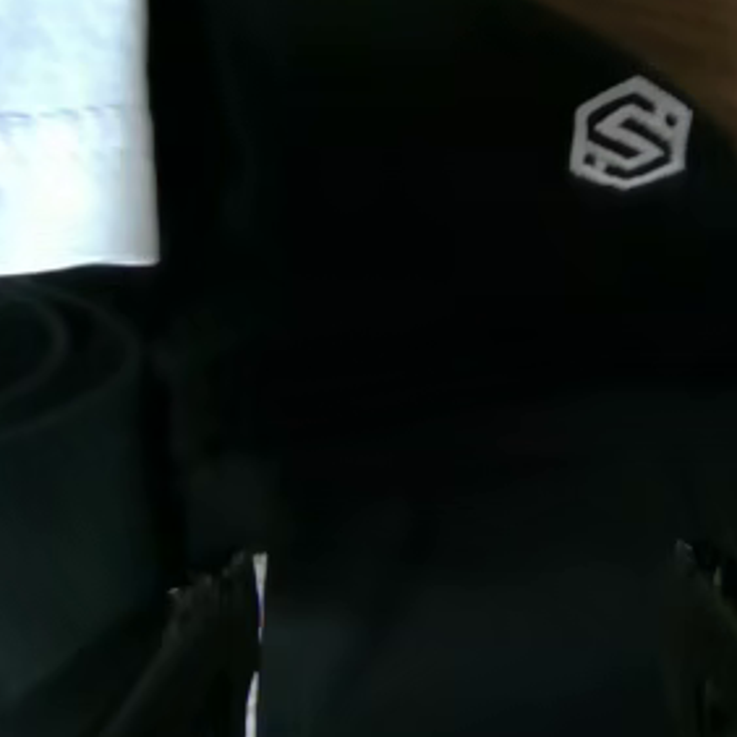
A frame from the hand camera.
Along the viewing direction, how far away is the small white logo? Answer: Estimated at 133 millimeters.
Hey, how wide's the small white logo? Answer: Close to 17 millimeters.
